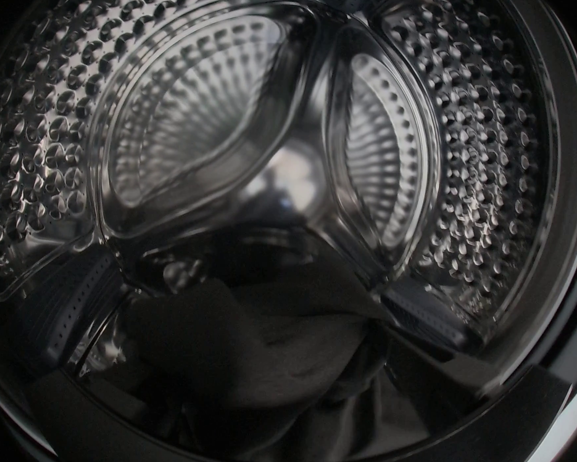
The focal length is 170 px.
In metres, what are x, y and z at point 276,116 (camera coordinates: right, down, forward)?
(-0.012, -0.108, 0.143)

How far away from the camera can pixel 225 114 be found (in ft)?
0.462

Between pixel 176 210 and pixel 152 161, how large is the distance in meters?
0.063

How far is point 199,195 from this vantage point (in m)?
0.163

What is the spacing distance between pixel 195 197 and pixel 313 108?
149mm

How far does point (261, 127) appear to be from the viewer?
0.145m

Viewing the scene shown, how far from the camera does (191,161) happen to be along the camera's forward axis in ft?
0.495

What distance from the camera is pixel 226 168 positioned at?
154 millimetres

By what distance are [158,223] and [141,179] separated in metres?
0.055

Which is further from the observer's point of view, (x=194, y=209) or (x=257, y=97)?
(x=194, y=209)

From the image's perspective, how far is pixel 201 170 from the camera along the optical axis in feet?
0.508

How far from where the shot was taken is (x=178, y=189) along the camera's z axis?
0.162 m

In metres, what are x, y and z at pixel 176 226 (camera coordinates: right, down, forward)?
(-0.128, -0.006, 0.175)

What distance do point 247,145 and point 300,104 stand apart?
0.066 meters

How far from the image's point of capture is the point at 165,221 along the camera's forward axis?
0.560 ft

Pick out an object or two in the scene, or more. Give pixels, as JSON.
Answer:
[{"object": "steel drum", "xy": [478, 153]}]

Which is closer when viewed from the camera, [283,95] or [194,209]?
[283,95]
